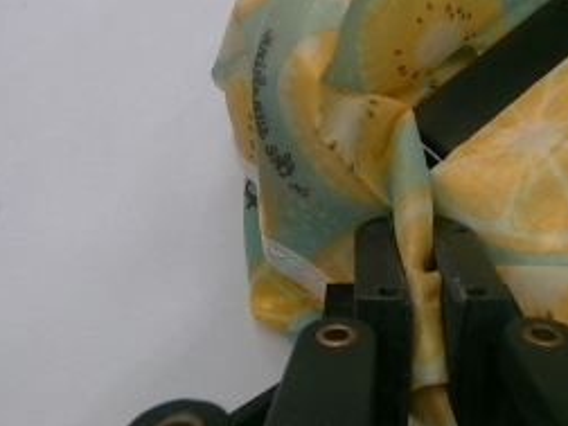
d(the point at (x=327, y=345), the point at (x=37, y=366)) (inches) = 5
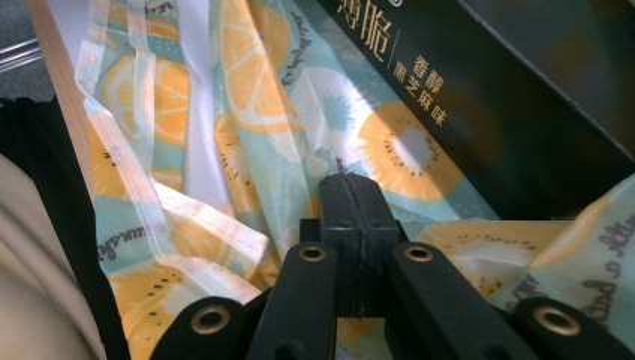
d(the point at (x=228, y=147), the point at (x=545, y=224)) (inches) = 4
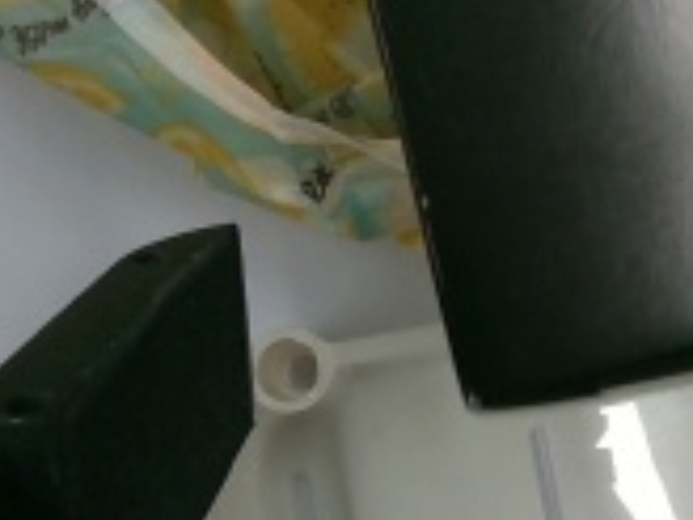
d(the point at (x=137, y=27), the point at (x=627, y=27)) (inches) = 4
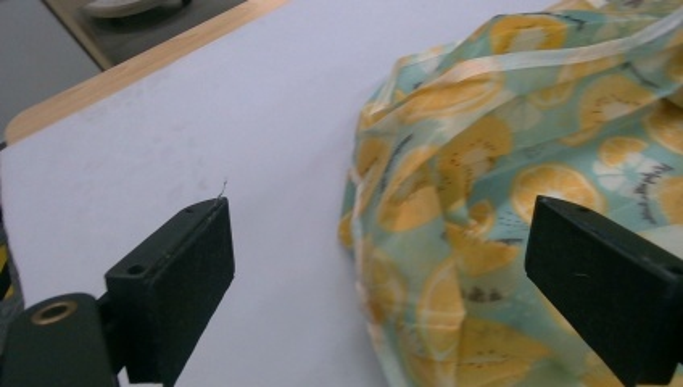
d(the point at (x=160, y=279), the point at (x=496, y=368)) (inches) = 6
